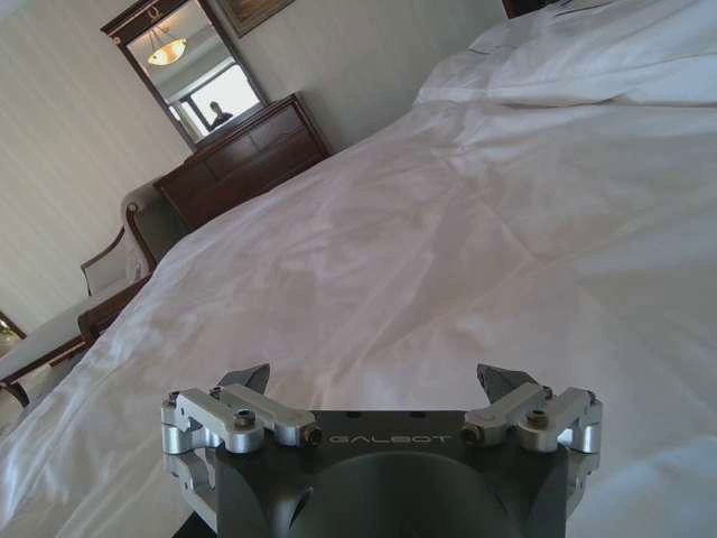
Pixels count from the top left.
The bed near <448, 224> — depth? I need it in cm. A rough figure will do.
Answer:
55 centimeters.
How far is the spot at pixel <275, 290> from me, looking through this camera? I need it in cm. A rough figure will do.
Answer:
Its depth is about 66 centimeters.
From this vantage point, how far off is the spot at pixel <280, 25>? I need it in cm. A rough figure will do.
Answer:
Around 303 centimeters.
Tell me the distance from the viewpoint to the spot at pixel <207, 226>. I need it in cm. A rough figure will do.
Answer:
Maybe 149 centimeters.
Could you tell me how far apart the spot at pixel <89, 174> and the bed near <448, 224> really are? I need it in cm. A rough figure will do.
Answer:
About 362 centimeters apart.
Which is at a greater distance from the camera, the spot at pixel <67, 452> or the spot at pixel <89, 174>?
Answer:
The spot at pixel <89, 174> is deeper.
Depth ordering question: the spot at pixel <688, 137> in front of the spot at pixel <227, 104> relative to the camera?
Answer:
yes
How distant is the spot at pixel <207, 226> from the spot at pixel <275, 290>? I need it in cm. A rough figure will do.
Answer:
approx 93 centimeters
